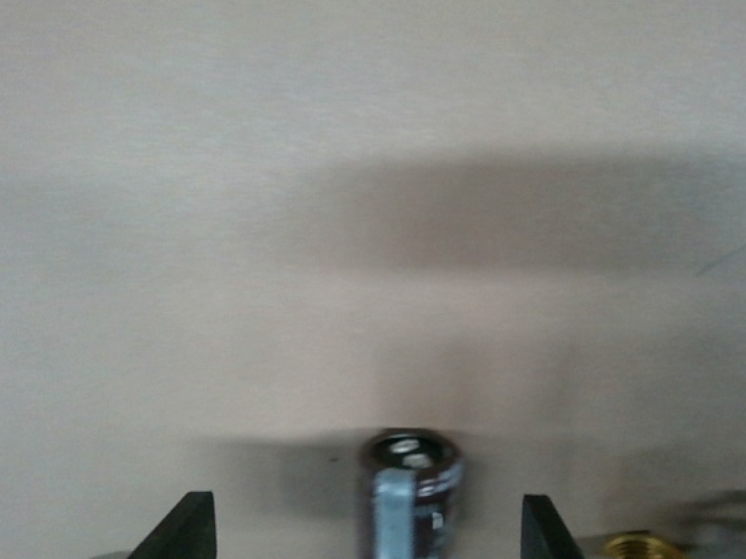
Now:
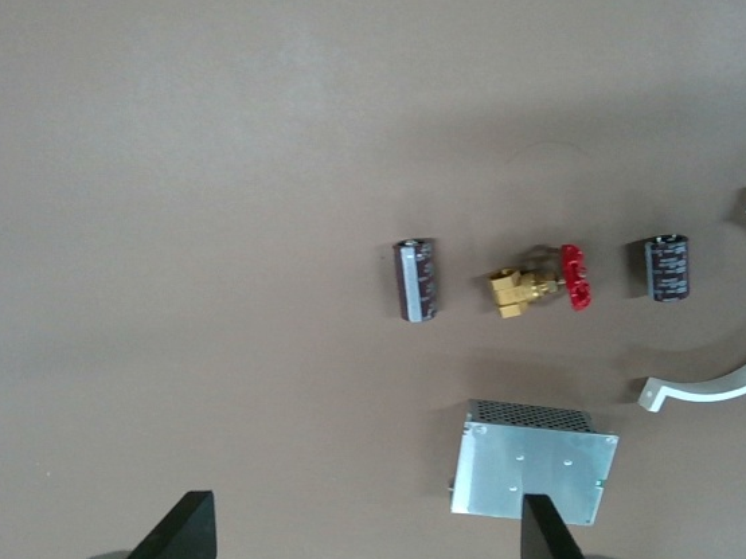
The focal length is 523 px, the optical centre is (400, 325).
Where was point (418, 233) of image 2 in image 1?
[433, 416]
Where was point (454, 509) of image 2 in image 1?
out of view
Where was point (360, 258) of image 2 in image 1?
[281, 451]
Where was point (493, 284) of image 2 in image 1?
out of view
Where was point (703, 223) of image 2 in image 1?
out of view
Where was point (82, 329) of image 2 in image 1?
out of view
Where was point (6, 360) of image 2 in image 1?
out of view
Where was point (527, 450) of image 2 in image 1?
out of view
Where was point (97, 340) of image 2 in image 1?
out of view
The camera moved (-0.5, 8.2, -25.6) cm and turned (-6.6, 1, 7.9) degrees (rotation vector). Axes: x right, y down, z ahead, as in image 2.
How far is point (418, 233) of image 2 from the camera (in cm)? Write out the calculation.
Match in image 1: (433, 416)
Lens distortion: small
With the camera's turn undone = (433, 416) rotated by (6.6, -1, -7.9) degrees = (431, 350)
Parallax in y = 350 - 233 = 117 px
Pixels from centre = 350 - 325 = 25 px
Depth = (focal length * move down - pixels from centre * move ahead) / parallax = (523 * 8.2 - 25 * (-25.6)) / 117 = (4288.6 - (-640)) / 117 = 4928.6 / 117 = 42.1 cm
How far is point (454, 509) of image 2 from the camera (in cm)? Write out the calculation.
Match in image 1: out of view, so can't triangulate
Estimated depth: about 47.2 cm
